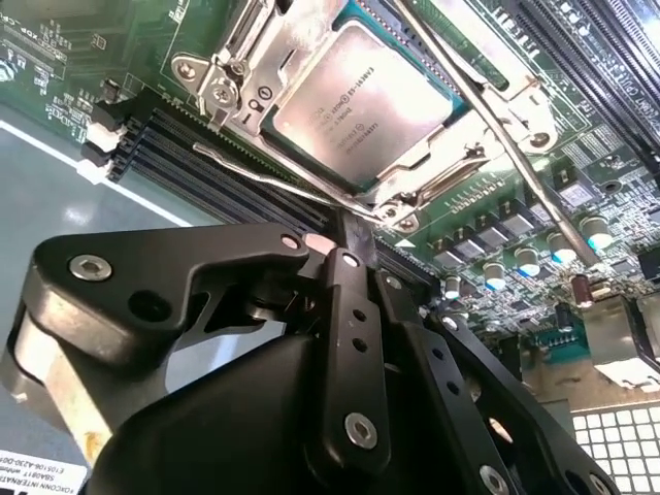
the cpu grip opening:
0.037 m
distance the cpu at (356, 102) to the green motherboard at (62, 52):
0.096 m
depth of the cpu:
0.114 m
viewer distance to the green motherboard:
0.128 m
